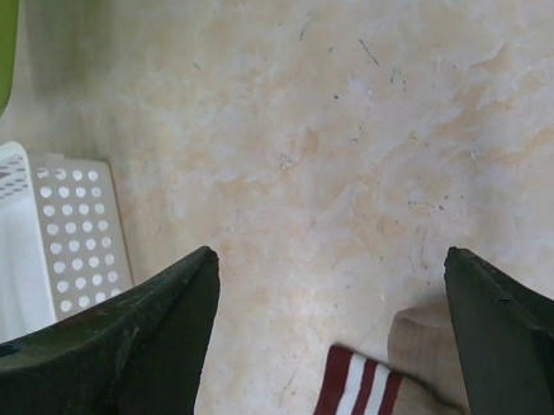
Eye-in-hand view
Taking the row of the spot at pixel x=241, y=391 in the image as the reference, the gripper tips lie above it.
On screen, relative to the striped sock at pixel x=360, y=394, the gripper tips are higher.
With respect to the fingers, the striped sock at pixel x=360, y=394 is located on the right.
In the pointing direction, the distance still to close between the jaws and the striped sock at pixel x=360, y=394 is 3.1 centimeters.
